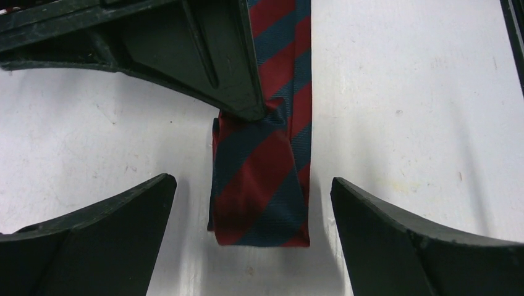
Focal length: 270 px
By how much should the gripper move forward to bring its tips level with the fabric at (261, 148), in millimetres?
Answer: 11
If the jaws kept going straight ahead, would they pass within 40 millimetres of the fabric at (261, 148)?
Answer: Yes.
